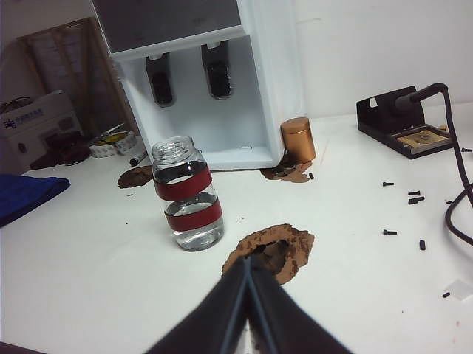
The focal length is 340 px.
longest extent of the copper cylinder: 7.4 centimeters
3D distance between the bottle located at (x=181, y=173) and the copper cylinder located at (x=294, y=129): 23.7 centimeters
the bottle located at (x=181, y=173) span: 13.5 centimeters
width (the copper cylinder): 4.3 centimeters
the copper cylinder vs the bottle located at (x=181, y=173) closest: The bottle
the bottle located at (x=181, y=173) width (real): 5.5 centimeters
